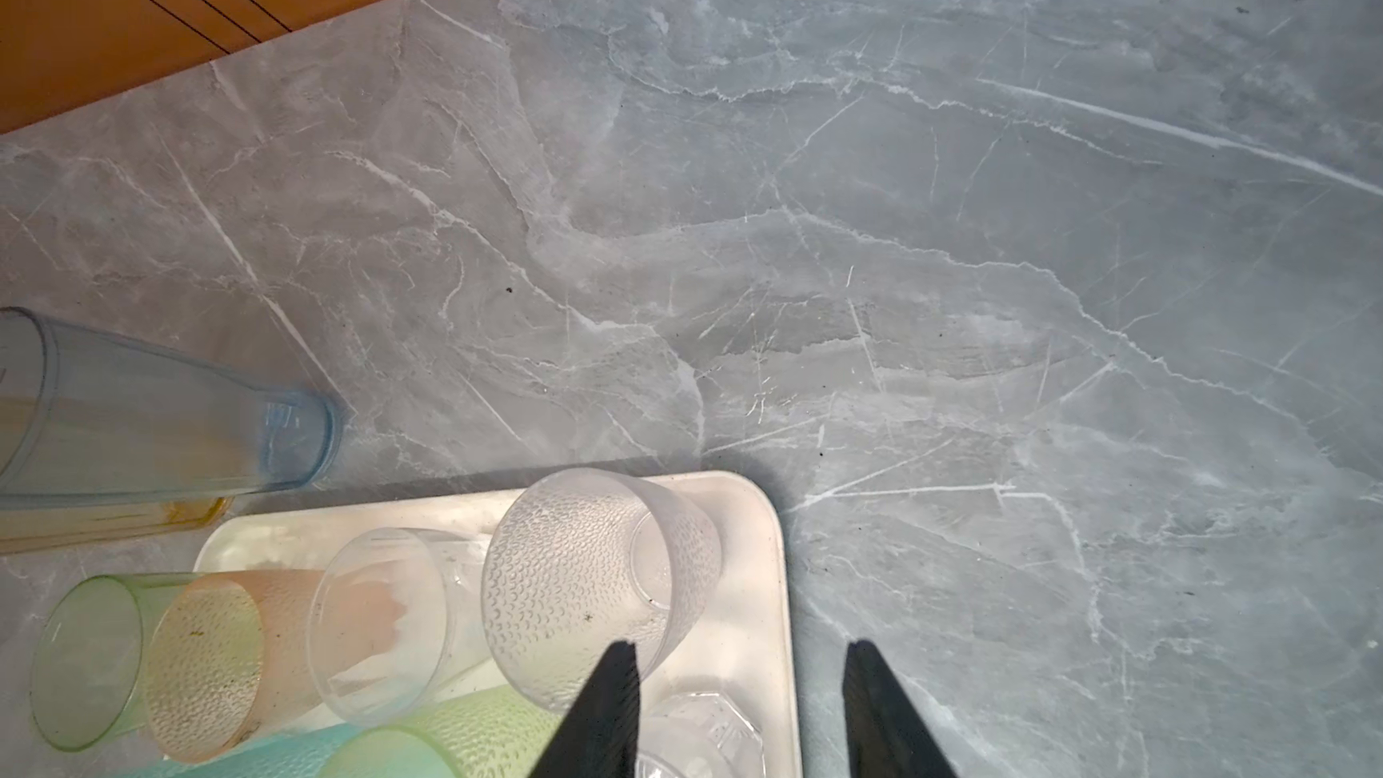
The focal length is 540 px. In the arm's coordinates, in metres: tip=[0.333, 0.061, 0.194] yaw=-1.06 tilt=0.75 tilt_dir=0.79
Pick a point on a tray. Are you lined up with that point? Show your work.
Tray: pixel (733, 648)
Where the gripper would land if it went straight down: (836, 562)
Gap right in the image: about -0.052 m
Gap up in the image: about -0.038 m
Image right, in the arm's axes = (cos(yaw), sin(yaw)) = (cos(-1.06), sin(-1.06)) = (0.489, -0.872)
Image up, in the arm's axes = (-sin(yaw), cos(yaw)) = (0.872, 0.489)
Move = gap right * image right + gap up * image up = -0.052 * (0.489, -0.872) + (-0.038) * (0.872, 0.489) = (-0.059, 0.027) m
New position = tip + move = (0.333, 0.061) + (-0.059, 0.027) = (0.274, 0.088) m
Length of the move = sqrt((-0.059)^2 + 0.027^2) = 0.065 m
Lined up (within 0.02 m)? 0.065 >= 0.02, so no
